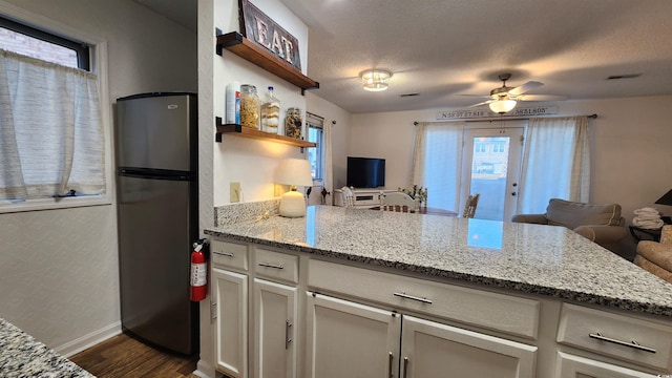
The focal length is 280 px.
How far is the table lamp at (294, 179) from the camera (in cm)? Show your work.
Edge pixels: (290, 158), (298, 217)
True size ≈ 39.1 cm
Size in pixels = √((298 - 290)² + (217 - 158)²) = 60 px
Depth = focal length × true size / size in pixels = 280 × 39.1 / 60 = 182.5 cm
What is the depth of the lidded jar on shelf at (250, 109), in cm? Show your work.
Edge pixels: (250, 84), (249, 127)
True size ≈ 24.2 cm
Size in pixels = √((250 - 249)² + (127 - 84)²) = 43 px
Depth = focal length × true size / size in pixels = 280 × 24.2 / 43 = 157.6 cm
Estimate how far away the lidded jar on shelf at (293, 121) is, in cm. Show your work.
Edge pixels: (294, 107), (294, 137)
True size ≈ 21.4 cm
Size in pixels = 137 - 107 = 30 px
Depth = focal length × true size / size in pixels = 280 × 21.4 / 30 = 199.7 cm
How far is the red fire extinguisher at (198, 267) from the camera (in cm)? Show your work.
Edge pixels: (199, 240), (198, 302)
True size ≈ 32.2 cm
Size in pixels = √((199 - 198)² + (302 - 240)²) = 62 px
Depth = focal length × true size / size in pixels = 280 × 32.2 / 62 = 145.4 cm
